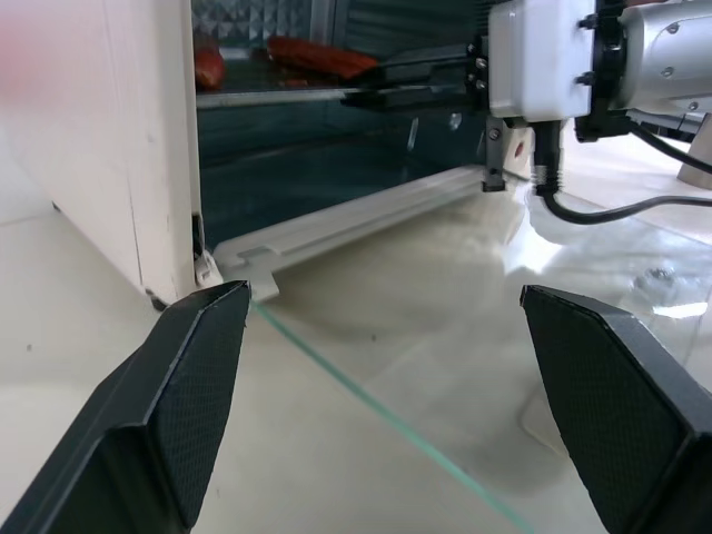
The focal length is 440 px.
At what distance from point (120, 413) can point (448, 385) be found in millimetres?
160

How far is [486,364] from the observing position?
0.211 m

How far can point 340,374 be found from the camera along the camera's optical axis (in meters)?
0.194

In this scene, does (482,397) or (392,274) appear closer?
(482,397)

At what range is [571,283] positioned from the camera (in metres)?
0.278

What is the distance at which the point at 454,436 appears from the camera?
173mm

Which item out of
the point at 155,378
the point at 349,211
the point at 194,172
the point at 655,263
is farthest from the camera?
the point at 655,263

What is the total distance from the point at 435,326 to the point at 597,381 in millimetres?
158

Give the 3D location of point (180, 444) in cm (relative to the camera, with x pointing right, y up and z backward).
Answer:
(-2.6, -2.6, -6.4)

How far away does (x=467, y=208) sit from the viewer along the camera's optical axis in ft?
1.141

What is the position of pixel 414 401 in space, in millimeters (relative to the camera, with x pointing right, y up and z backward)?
(25, -56, -186)

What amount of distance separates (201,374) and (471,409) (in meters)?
0.143

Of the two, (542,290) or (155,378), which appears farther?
(542,290)

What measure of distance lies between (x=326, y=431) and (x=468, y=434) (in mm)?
57

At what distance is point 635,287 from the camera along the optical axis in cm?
28.3

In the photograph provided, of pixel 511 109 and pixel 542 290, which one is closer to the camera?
pixel 542 290

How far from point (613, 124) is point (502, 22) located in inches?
2.90

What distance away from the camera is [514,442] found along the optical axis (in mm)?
173

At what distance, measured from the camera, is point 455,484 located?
0.509 ft

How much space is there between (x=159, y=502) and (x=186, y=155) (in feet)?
0.386

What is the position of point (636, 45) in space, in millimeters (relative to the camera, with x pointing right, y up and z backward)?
(120, 96, -184)

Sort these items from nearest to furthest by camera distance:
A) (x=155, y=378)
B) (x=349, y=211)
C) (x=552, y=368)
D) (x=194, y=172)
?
(x=155, y=378)
(x=552, y=368)
(x=194, y=172)
(x=349, y=211)

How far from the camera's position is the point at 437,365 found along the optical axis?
0.206 meters
